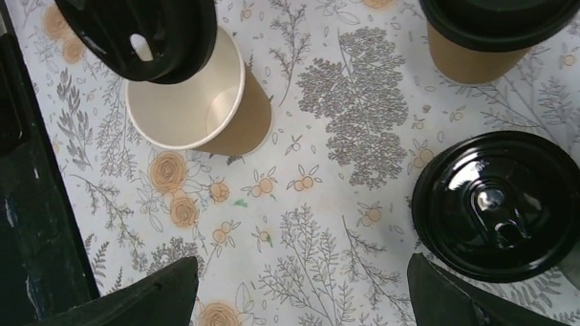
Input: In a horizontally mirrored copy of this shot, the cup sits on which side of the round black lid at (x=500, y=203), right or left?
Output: right
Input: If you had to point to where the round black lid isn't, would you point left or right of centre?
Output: left
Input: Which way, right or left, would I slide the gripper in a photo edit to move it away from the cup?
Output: right
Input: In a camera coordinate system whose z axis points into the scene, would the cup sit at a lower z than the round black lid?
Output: no
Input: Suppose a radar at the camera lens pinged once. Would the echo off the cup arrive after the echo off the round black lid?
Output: yes
